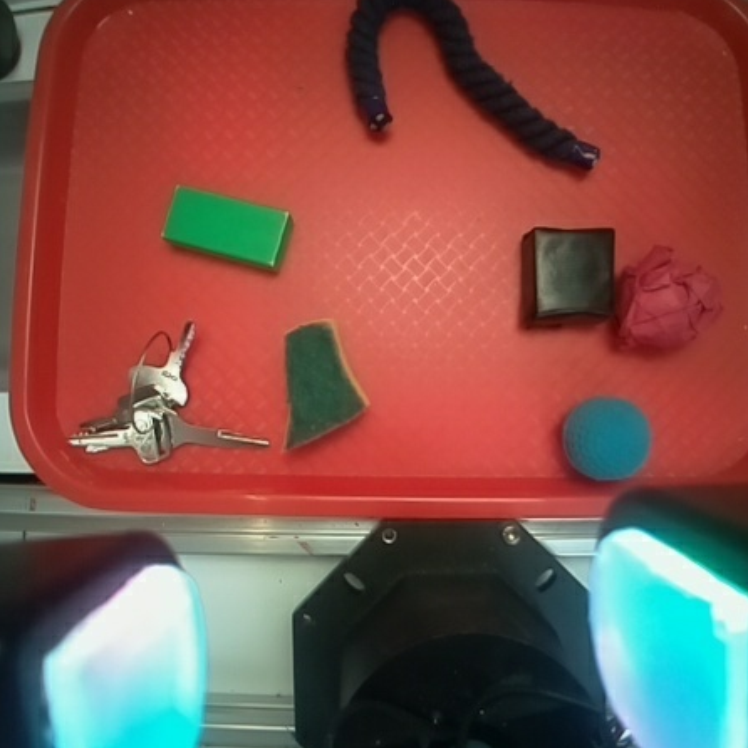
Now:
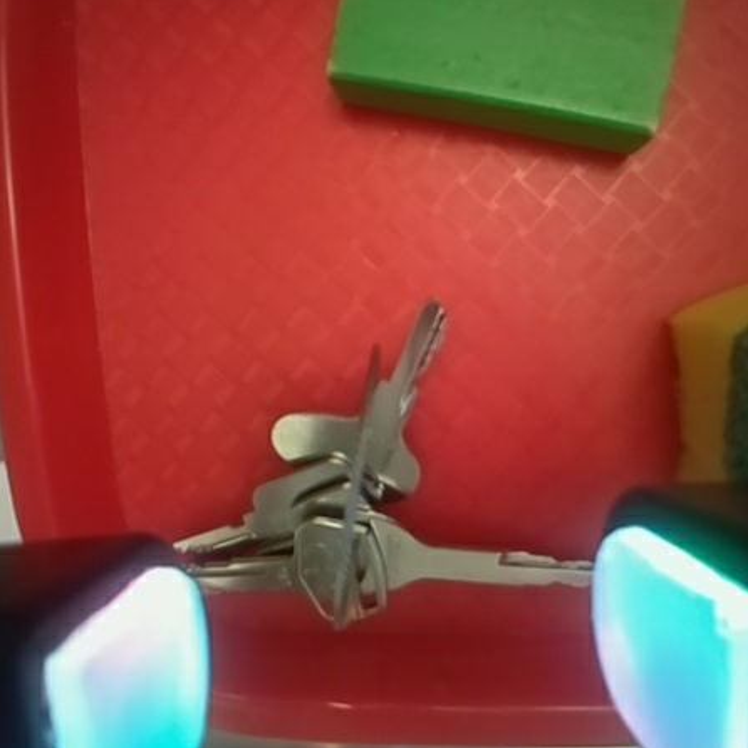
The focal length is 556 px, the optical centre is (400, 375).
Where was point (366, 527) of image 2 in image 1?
[164, 418]
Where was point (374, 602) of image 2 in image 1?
[164, 453]
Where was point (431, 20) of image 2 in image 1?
[201, 221]
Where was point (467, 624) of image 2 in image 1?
[204, 463]
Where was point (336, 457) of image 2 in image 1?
[153, 383]
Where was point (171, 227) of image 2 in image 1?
[97, 288]
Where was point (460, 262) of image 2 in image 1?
[212, 309]
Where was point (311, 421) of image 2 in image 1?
[145, 370]
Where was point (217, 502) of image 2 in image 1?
[101, 407]
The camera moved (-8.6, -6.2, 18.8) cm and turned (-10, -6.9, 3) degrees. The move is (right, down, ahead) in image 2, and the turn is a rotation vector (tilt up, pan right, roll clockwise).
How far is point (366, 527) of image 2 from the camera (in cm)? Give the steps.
In image 1: (164, 418)
Lens distortion: small
Without the rotation = (164, 418) rotated by (10, 6.9, -3) degrees = (240, 331)
Shift in y = 331 - 527 = -196 px
Pixels from centre = 331 - 375 = -44 px
Depth = (focal length * move down - pixels from centre * move ahead) / shift = (556 * (-6.2) - (-44) * 18.8) / (-196) = (-3447.2 - (-827.2)) / (-196) = -2620 / (-196) = 13.4 cm
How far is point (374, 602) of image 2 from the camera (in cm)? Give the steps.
In image 1: (164, 453)
Lens distortion: small
Without the rotation = (164, 453) rotated by (10, 6.9, -3) degrees = (243, 364)
Shift in y = 364 - 602 = -238 px
Pixels from centre = 364 - 375 = -11 px
Depth = (focal length * move down - pixels from centre * move ahead) / shift = (556 * (-6.2) - (-11) * 18.8) / (-238) = (-3447.2 - (-206.8)) / (-238) = -3240.4 / (-238) = 13.6 cm
